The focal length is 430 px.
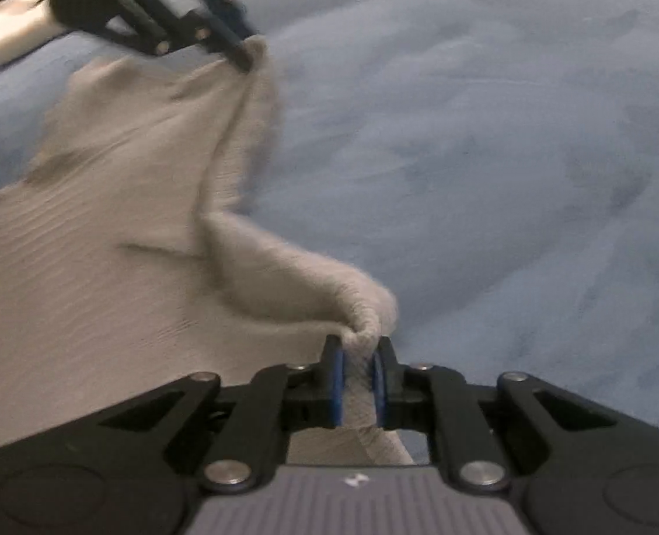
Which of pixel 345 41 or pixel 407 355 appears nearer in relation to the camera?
pixel 407 355

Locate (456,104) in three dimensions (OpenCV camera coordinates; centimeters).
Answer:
(11.2, -14.6, 35.8)

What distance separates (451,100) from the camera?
0.36 meters

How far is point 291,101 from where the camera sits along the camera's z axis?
387 millimetres

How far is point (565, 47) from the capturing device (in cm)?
36.2

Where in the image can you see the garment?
[80,277]

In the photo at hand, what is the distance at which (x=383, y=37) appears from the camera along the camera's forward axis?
407 millimetres

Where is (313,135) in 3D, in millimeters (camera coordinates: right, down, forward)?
(-15, -114, 365)

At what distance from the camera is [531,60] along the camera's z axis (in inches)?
14.32

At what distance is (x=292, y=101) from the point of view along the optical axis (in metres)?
0.39

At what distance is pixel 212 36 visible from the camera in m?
0.27

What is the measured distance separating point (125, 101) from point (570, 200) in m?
0.42

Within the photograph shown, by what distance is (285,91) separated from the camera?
39.3 cm

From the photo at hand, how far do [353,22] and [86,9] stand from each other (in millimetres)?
294

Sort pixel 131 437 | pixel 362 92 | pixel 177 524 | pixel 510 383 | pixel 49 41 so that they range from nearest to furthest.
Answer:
pixel 177 524
pixel 131 437
pixel 510 383
pixel 362 92
pixel 49 41

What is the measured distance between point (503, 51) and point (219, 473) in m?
0.44

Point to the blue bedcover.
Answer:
(547,149)

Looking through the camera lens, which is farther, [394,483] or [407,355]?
[407,355]

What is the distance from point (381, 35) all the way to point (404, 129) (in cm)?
13.6
